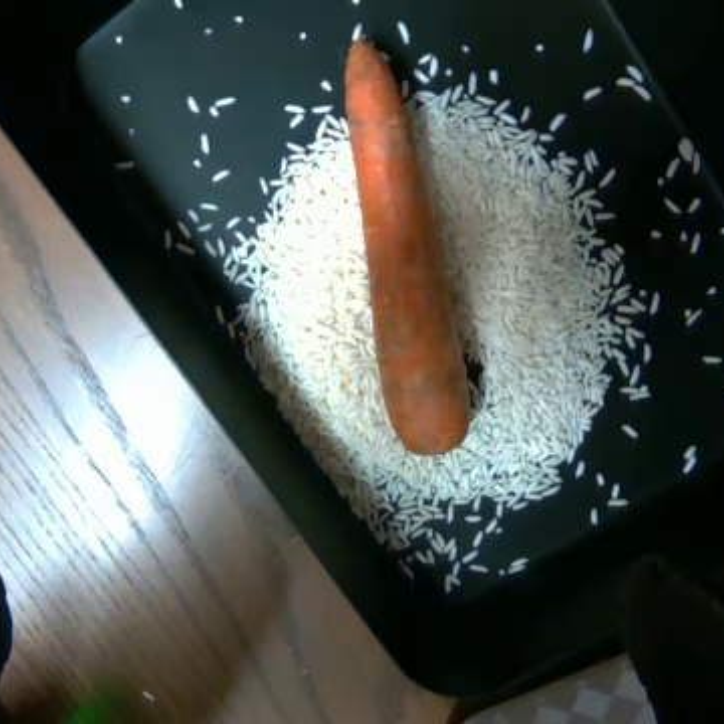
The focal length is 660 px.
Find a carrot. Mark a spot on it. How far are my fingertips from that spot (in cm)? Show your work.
Where the fingertips would meet: pixel (302, 593), depth ≈ 9.5 cm
Carrot: pixel (417, 340), depth ≈ 20.6 cm
Forward = object depth - fingertip depth = 20.6 - 9.5 = 11.1 cm
Right of the fingertips ≈ 3.5 cm
Down from the fingertips ≈ -4.1 cm
Straight-line distance = sqrt(forward^2 + right^2 + down^2) = sqrt(11.1^2 + 3.5^2 + (-4.1)^2) = 12.3 cm
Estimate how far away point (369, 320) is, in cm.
23.2
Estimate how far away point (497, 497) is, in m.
0.242
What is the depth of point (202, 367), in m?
0.221
